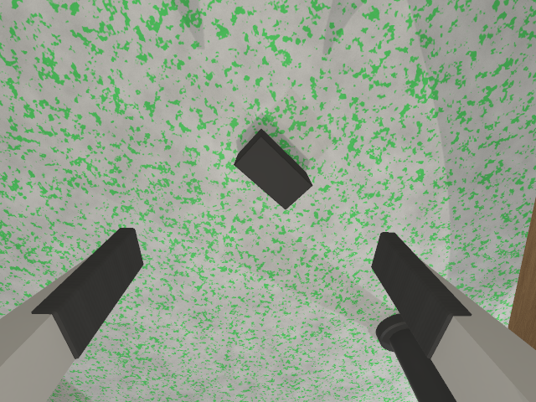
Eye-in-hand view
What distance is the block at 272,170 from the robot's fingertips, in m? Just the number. 0.177
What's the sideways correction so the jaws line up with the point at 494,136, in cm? 29.8 to the right
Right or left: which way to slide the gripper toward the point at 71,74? left
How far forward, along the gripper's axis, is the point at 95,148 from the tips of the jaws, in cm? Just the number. 22.6
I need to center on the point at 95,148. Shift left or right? left
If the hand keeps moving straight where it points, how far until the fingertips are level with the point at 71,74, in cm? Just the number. 22.5
